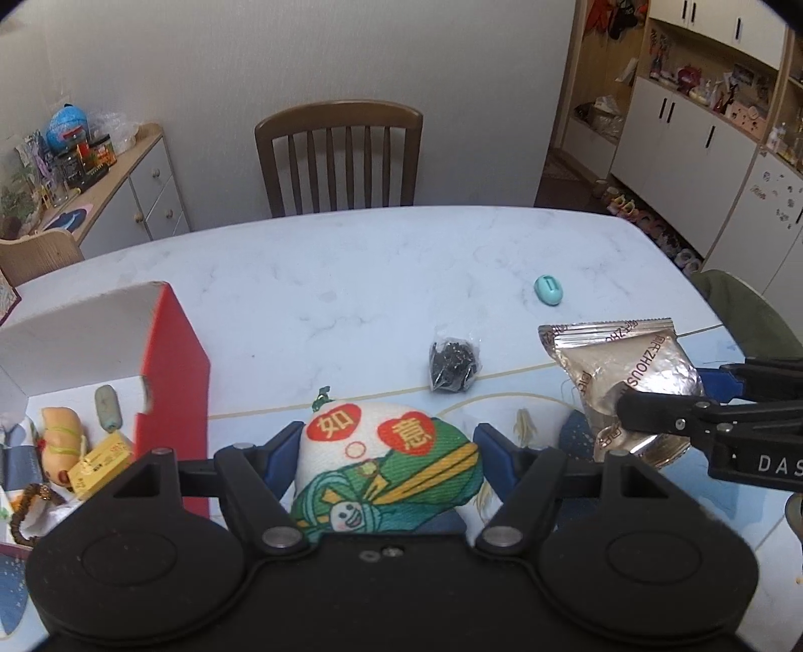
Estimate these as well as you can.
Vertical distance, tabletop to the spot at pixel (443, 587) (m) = 0.22
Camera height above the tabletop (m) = 0.28
